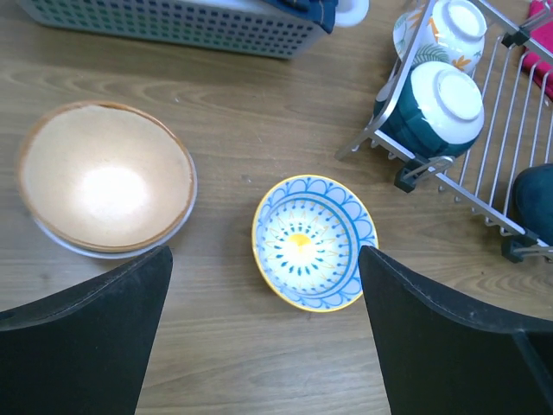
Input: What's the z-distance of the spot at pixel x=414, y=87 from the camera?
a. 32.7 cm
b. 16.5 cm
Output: a.
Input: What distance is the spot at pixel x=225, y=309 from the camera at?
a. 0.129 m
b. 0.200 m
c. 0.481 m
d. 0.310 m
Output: d.
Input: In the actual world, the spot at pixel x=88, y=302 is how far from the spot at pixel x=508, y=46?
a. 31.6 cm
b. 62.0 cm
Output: b.
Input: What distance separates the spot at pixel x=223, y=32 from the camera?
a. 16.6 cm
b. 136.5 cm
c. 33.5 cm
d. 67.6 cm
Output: c.
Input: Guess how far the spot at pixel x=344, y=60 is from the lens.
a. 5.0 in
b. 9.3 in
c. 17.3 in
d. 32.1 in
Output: c.
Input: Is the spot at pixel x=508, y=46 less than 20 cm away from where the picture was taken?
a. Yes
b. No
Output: b.
